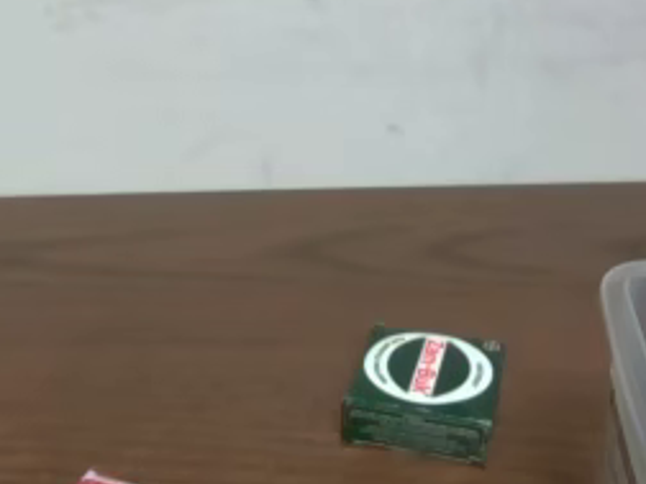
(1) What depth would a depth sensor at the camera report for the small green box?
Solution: 35.2 centimeters.
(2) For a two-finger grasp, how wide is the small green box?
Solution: 6.0 centimeters.
